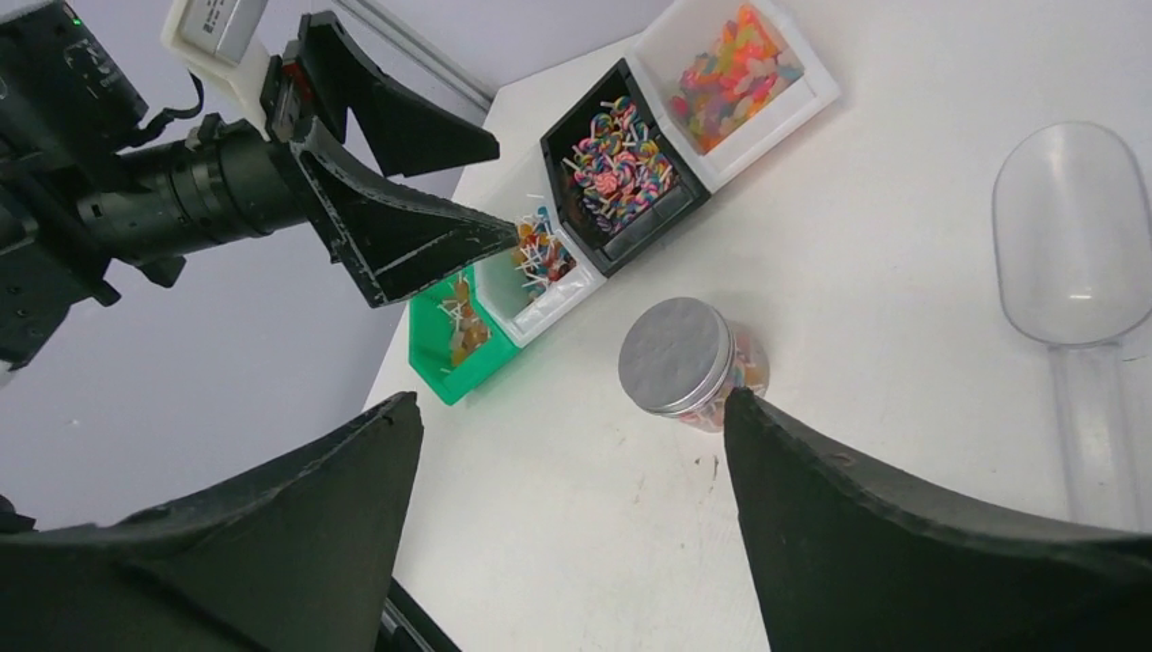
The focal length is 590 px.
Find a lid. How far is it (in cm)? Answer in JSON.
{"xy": [678, 342], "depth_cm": 39.7}
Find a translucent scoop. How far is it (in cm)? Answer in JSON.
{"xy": [1069, 200], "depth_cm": 29.0}
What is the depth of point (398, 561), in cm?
65.6
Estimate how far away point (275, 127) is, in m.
0.251
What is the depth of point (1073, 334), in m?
0.286
